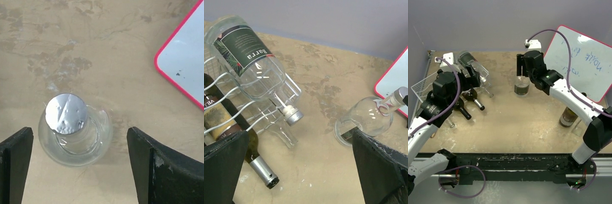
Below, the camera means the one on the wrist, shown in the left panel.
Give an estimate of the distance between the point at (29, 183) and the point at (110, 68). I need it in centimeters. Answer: Roughly 26.0 centimeters
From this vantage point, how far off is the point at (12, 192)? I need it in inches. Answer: Roughly 4.0 inches
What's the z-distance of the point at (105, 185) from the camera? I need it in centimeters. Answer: Roughly 36.9 centimeters
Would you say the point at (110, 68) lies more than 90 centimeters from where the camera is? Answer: No
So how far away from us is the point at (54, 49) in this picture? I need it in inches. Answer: Roughly 16.9 inches
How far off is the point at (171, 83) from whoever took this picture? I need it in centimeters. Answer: Roughly 42.2 centimeters
